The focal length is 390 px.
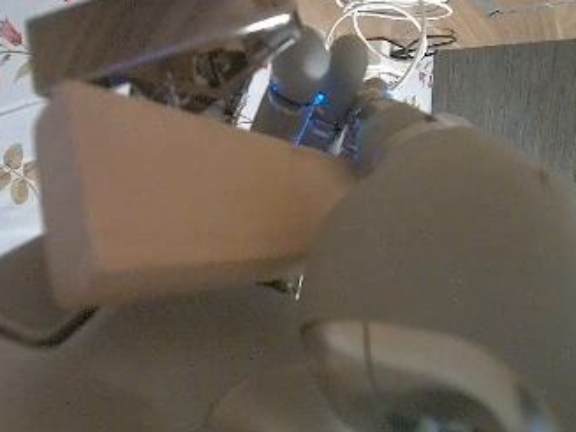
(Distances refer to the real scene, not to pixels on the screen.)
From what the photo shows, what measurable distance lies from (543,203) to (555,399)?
0.087 ft

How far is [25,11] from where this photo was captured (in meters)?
0.349

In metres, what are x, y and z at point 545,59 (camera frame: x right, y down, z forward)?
(1.094, -0.619, 1.647)

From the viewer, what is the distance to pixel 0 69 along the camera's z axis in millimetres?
342

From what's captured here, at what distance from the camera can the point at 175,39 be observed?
3.89 inches

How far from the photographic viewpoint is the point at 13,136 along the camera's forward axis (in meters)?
0.357

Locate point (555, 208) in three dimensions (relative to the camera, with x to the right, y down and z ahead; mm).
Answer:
(42, -1, 61)

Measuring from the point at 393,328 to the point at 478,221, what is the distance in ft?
0.066

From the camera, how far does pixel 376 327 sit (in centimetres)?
5.7

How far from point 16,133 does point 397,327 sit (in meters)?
0.413

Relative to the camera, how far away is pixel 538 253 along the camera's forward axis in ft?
0.187

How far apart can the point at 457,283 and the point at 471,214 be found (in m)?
0.011

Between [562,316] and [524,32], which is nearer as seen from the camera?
[562,316]

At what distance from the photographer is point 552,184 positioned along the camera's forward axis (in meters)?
0.065

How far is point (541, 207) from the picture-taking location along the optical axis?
2.40 inches

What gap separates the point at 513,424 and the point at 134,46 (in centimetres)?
10.5

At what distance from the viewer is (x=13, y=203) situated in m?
0.366

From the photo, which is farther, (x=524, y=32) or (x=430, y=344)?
(x=524, y=32)

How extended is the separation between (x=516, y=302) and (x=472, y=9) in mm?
616

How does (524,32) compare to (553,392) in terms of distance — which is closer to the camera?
(553,392)

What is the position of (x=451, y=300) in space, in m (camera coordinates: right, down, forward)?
(0.023, 0.011, 0.056)
